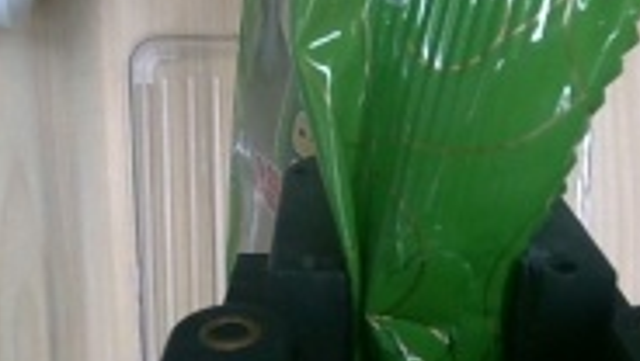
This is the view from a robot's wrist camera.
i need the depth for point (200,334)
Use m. I'd estimate 0.072 metres.
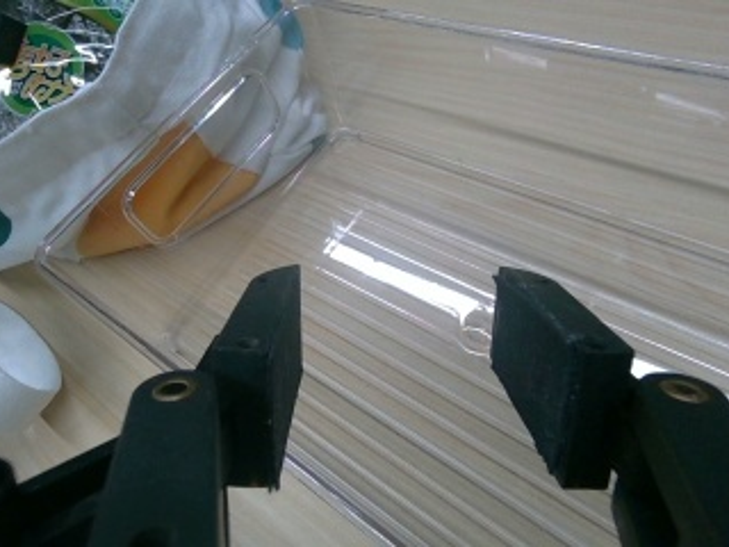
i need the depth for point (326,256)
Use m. I'd estimate 0.237 metres.
